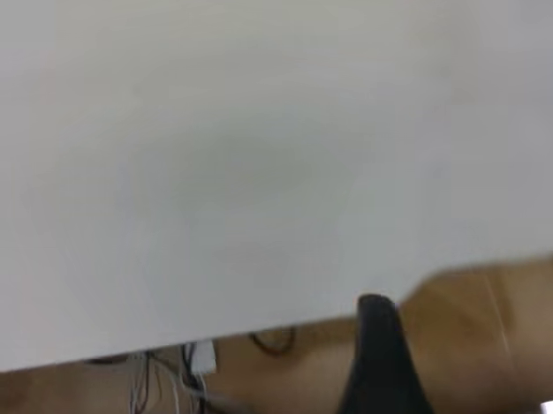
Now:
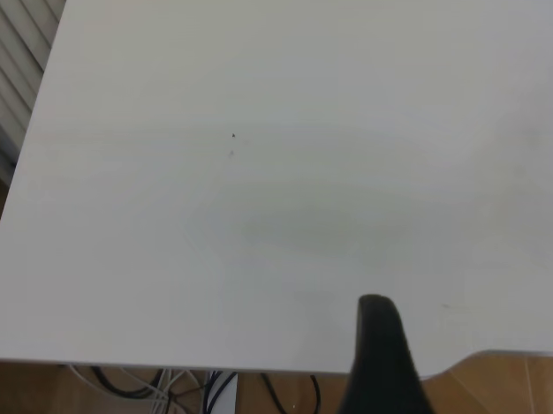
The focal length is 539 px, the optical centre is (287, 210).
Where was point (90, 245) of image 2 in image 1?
[14, 246]
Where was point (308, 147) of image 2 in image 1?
[227, 94]
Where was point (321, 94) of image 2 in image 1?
[229, 31]
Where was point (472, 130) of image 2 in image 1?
[392, 44]
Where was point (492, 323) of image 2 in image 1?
[441, 240]
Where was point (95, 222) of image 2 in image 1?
[14, 219]
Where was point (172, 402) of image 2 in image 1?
[151, 359]
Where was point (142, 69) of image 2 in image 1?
[24, 37]
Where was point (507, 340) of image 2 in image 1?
[457, 254]
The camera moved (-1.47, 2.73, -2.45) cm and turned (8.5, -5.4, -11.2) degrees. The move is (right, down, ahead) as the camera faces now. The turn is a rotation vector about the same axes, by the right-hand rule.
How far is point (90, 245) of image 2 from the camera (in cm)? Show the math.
Same point in image 1: (14, 246)
Lens distortion: small
Corrected for the turn = (14, 246) rotated by (-8.5, 5.4, 11.2) degrees = (62, 276)
Shift in y = 276 - 245 = 31 px
Pixels from centre = 276 - 210 = 66 px
Depth = (focal length · move down - pixels from centre · move ahead) / shift = (539 · 2.73 - 66 · (-2.45)) / 31 = (1471.47 - (-161.7)) / 31 = 1633.17 / 31 = 52.7 cm
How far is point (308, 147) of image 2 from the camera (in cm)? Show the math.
Same point in image 1: (227, 94)
Lens distortion: small
Corrected for the turn = (227, 94) rotated by (-8.5, 5.4, 11.2) degrees = (294, 171)
Shift in y = 171 - 147 = 24 px
Pixels from centre = 171 - 210 = -39 px
Depth = (focal length · move down - pixels from centre · move ahead) / shift = (539 · 2.73 - (-39) · (-2.45)) / 24 = (1471.47 - 95.55) / 24 = 1375.92 / 24 = 57.3 cm
